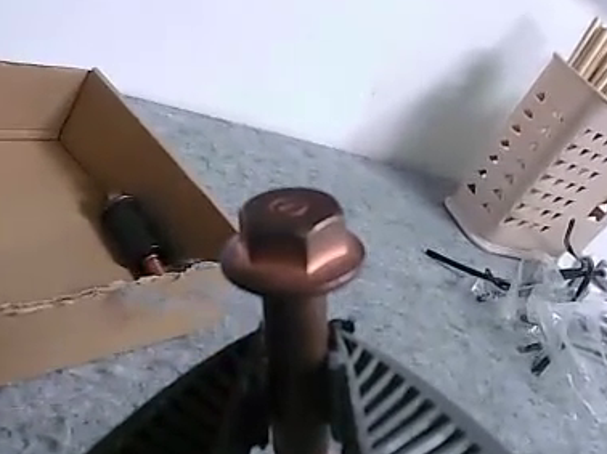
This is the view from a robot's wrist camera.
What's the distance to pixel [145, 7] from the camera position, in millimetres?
Roughly 472 mm from the viewpoint.
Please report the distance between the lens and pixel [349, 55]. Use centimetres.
57.3 cm, roughly.
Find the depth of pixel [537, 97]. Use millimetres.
Looks like 607 mm.
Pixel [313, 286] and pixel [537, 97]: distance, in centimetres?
~54.2 cm
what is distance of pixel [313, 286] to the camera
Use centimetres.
About 11.5 cm from the camera.
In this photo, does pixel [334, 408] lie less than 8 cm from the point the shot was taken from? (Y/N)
N.
